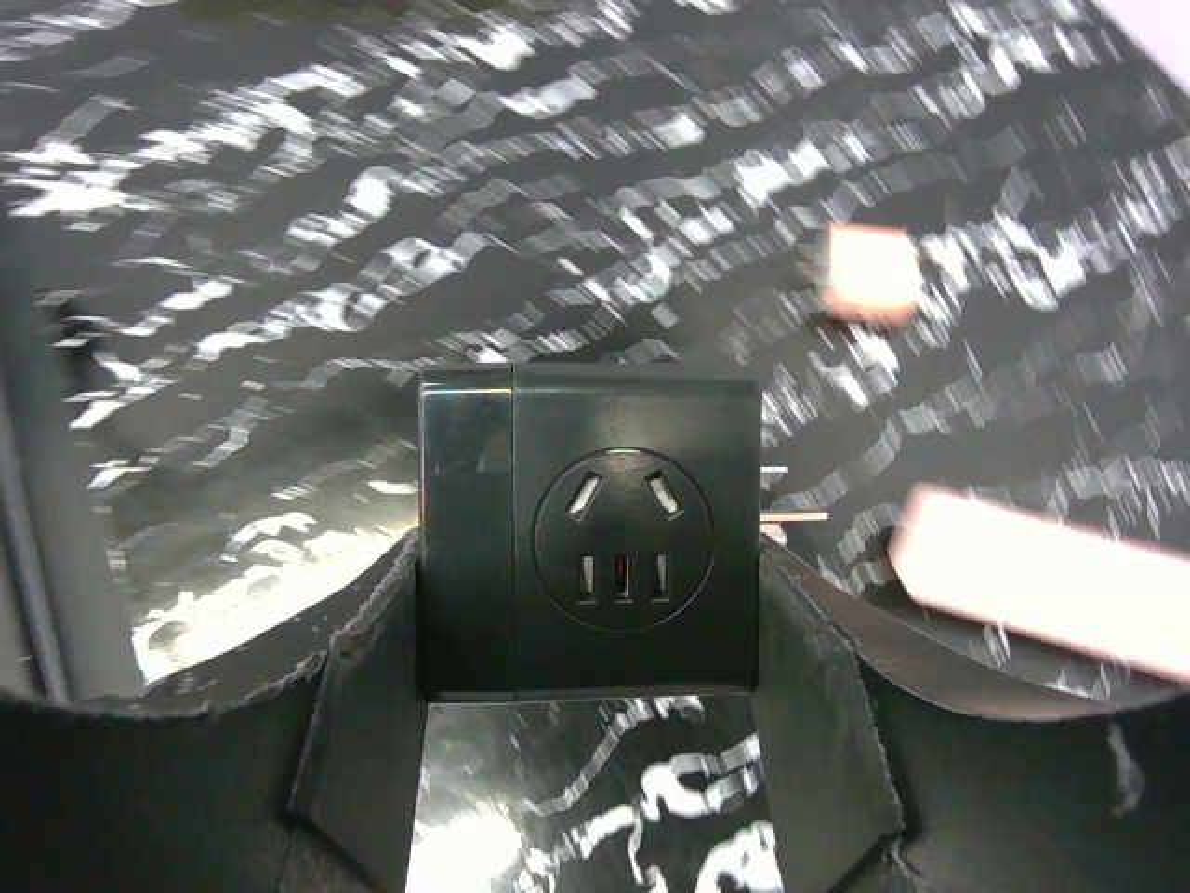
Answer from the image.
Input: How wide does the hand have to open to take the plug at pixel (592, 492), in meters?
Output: About 0.058 m
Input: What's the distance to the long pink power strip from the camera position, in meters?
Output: About 0.318 m
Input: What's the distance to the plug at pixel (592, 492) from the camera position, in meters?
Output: About 0.124 m
